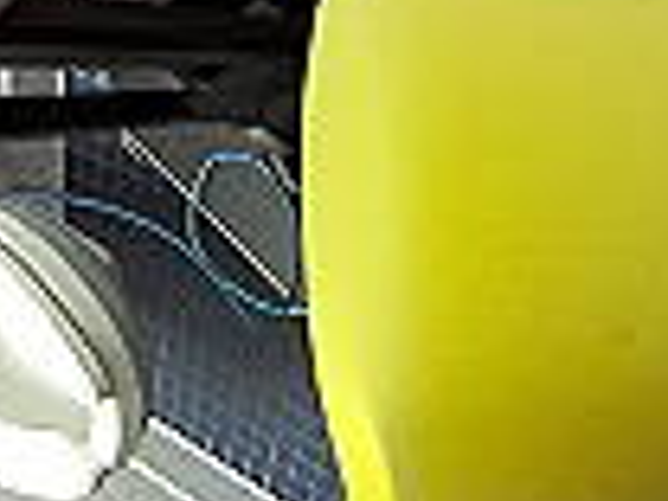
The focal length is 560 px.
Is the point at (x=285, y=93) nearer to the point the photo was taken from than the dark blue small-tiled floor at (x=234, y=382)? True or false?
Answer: true
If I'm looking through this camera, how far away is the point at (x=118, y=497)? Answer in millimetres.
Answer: 1129 mm
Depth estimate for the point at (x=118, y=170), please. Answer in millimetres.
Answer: 1057 mm
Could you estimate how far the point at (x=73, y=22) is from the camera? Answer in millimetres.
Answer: 219 mm
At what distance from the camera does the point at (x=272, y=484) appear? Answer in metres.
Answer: 1.161 m
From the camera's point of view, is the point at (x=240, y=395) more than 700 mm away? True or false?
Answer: true
